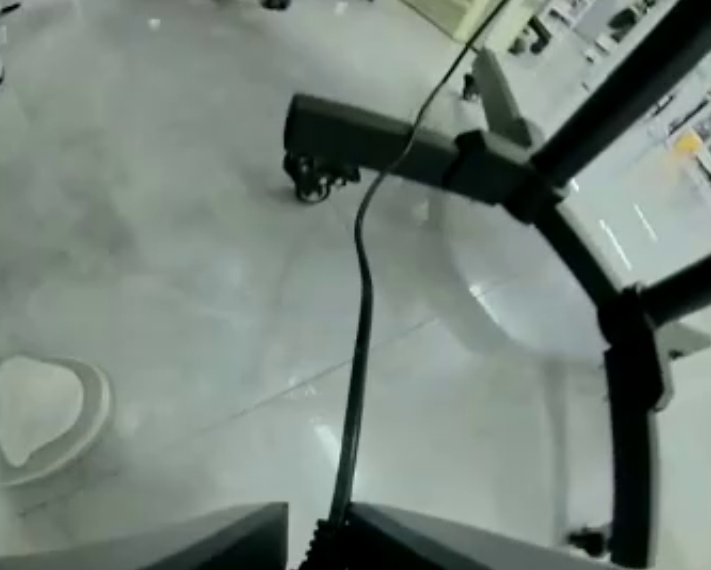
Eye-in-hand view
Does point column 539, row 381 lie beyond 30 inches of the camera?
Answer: no
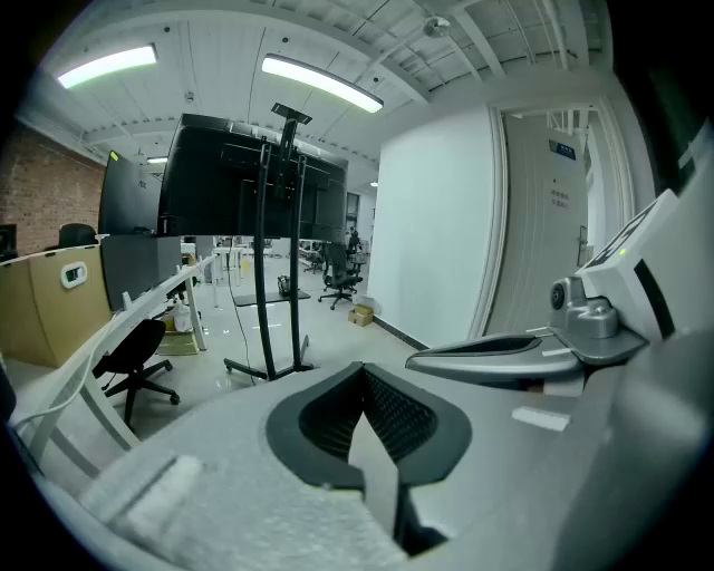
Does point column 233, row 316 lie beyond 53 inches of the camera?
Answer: yes
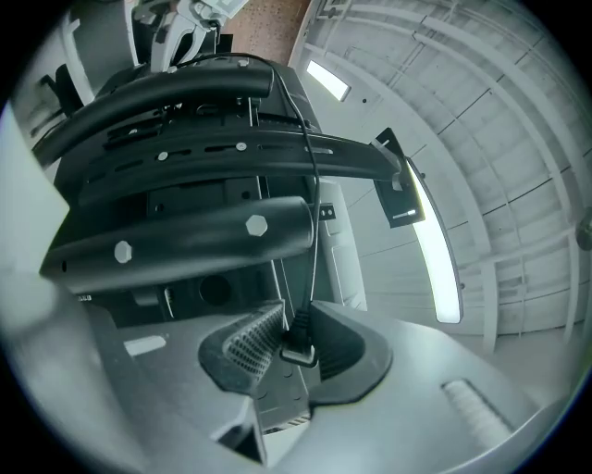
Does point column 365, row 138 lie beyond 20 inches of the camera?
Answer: yes
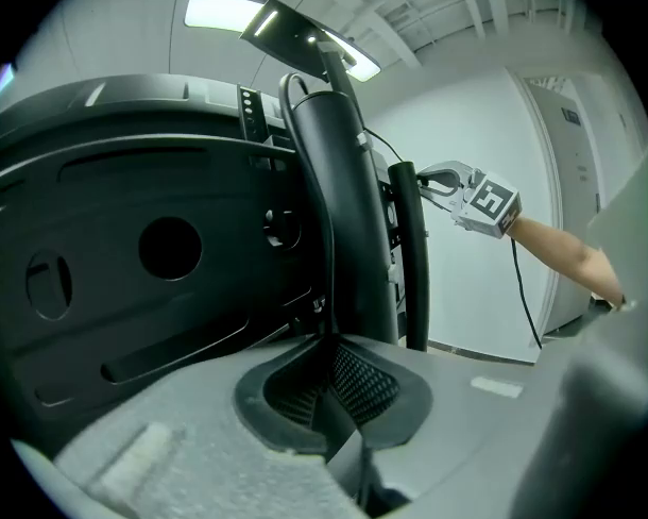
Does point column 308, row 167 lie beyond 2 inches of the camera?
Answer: yes
